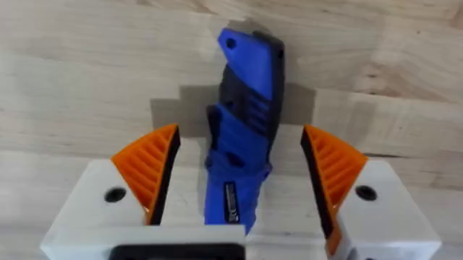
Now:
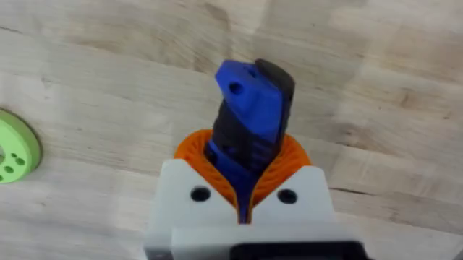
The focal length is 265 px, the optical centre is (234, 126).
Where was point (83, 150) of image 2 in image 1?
[18, 137]
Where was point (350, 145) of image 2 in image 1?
[375, 93]
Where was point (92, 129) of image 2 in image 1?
[20, 108]
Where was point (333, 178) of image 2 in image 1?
[355, 142]
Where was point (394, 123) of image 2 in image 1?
[440, 54]
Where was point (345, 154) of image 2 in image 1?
[369, 107]
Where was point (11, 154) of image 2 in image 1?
out of view
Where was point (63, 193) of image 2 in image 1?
[12, 193]
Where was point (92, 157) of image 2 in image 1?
[33, 144]
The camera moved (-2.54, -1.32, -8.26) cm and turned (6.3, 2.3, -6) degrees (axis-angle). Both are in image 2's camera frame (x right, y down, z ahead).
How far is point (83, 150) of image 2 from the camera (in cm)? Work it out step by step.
Match in image 1: (18, 137)
Lens distortion: small
Without the rotation = (18, 137) rotated by (-6.3, -2.3, 6) degrees = (-3, 143)
Shift in x = -3 - 83 = -86 px
Pixels from centre = -3 - 234 = -237 px
Depth = (focal length * move right - pixels from centre * move ahead) / shift = (265 * (-2.54) - (-237) * (-8.26)) / (-86) = (-673.1 - 1957.62) / (-86) = -2630.72 / (-86) = 30.6 cm
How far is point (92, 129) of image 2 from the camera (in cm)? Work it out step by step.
Match in image 1: (20, 108)
Lens distortion: small
Without the rotation = (20, 108) rotated by (-6.3, -2.3, 6) degrees = (5, 114)
Shift in x = 5 - 92 = -87 px
Pixels from centre = 5 - 234 = -229 px
Depth = (focal length * move right - pixels from centre * move ahead) / shift = (265 * (-2.54) - (-229) * (-8.26)) / (-87) = (-673.1 - 1891.54) / (-87) = -2564.64 / (-87) = 29.5 cm
